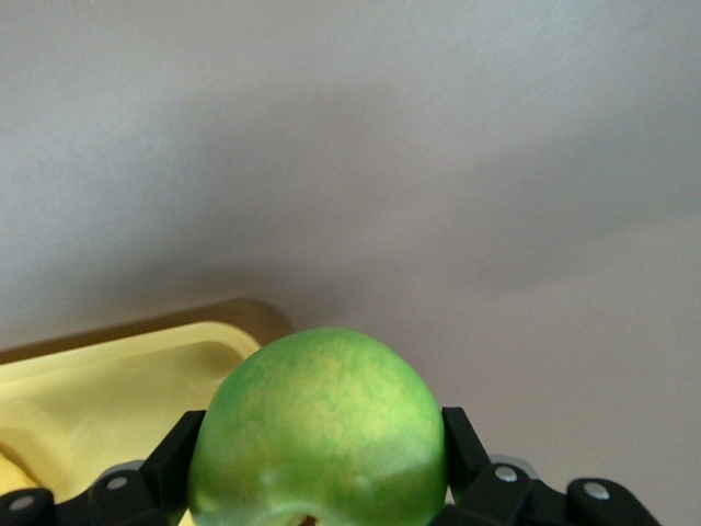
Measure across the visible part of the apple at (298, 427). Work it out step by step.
Actual size: about 7.3 cm
Endpoints: (200, 427), (443, 427)
Size in the image = 443 - 200 = 243 px
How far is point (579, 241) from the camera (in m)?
0.281
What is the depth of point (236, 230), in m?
0.284
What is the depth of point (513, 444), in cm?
35.5
